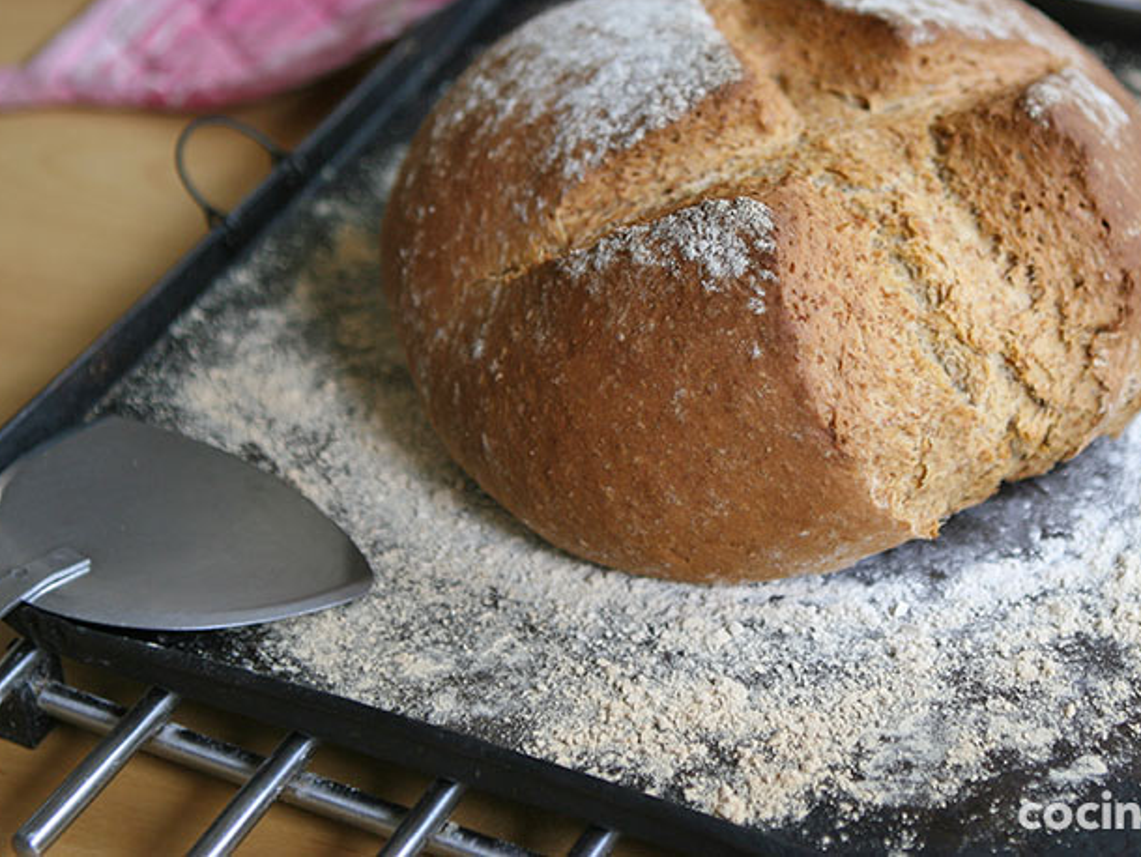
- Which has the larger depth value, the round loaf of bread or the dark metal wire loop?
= dark metal wire loop
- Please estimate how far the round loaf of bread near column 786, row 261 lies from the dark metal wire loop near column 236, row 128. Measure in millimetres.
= 244
